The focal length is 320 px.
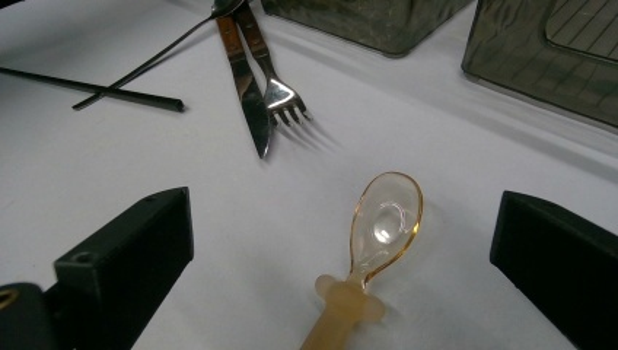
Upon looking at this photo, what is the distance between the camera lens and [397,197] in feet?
0.480

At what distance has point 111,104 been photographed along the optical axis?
234 mm

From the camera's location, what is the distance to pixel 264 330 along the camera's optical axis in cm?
12.1

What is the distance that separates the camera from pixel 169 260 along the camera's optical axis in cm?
7.6

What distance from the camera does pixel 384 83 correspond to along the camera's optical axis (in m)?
0.198

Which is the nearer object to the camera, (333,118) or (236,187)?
(236,187)

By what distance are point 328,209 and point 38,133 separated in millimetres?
223

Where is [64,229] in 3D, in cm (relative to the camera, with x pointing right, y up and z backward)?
(-13.0, -2.9, -16.7)

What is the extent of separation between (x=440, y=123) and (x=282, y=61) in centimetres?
12.2

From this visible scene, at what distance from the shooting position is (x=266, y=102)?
0.649 ft

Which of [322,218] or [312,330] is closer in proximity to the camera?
[312,330]

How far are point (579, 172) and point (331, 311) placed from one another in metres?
0.125

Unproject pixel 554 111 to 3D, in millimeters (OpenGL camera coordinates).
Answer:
(128, 33, -163)

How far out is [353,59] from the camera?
0.219 meters

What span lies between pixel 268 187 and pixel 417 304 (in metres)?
0.086

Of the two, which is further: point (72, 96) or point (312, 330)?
point (72, 96)

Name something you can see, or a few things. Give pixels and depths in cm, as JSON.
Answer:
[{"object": "amber plastic spoon", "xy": [384, 219], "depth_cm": 14.1}]

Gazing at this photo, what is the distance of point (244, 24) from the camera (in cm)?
25.7
